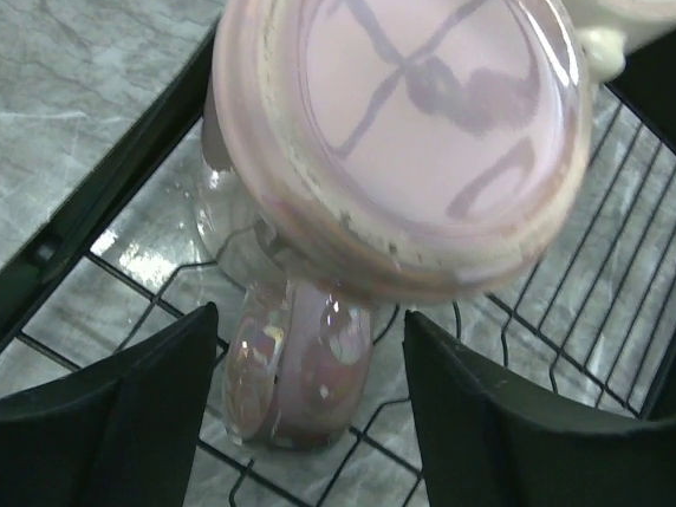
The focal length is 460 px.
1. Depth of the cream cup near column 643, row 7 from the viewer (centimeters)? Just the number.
12.2
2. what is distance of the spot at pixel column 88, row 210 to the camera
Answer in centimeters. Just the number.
13.9
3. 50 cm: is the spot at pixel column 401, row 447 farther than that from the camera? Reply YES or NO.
NO
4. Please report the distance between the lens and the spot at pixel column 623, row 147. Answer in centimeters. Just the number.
28.8
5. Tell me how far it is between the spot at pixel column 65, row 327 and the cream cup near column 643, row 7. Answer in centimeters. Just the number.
22.4
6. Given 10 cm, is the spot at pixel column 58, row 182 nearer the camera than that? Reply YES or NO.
NO
